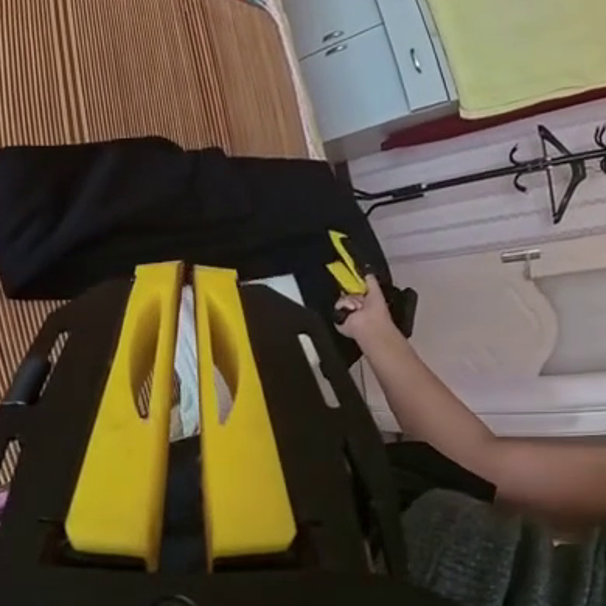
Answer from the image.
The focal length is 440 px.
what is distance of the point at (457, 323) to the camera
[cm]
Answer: 245.3
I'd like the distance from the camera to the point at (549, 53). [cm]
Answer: 159.3
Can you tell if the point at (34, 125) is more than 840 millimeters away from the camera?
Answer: no
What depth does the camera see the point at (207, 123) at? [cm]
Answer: 68.6
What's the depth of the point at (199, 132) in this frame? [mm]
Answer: 666
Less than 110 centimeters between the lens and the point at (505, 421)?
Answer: no
